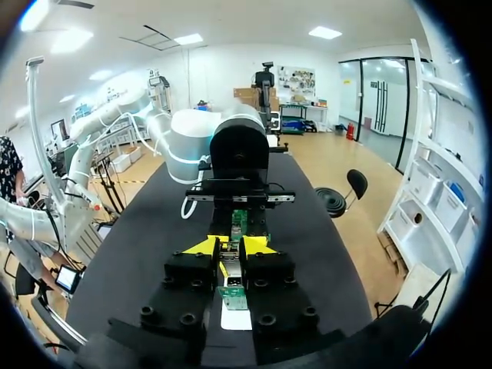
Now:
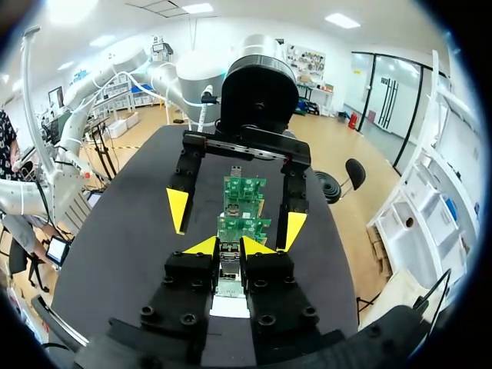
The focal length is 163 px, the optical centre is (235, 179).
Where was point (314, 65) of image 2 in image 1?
[305, 83]
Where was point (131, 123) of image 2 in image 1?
[135, 157]
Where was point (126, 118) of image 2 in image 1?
[129, 152]
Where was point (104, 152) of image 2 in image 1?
[111, 186]
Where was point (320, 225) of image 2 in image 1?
[324, 237]
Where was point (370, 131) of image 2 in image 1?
[368, 138]
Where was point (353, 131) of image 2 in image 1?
[351, 141]
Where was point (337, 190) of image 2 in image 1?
[342, 203]
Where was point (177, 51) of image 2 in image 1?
[173, 83]
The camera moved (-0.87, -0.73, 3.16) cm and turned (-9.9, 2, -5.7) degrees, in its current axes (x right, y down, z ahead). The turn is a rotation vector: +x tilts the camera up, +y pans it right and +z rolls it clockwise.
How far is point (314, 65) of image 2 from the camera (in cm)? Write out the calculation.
Match in image 1: (305, 83)
Lens distortion: too large to triangulate
Depth ≈ 293.0 cm
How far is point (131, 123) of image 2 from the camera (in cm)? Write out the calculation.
Match in image 1: (135, 157)
Lens distortion: too large to triangulate
Depth ≈ 273.1 cm
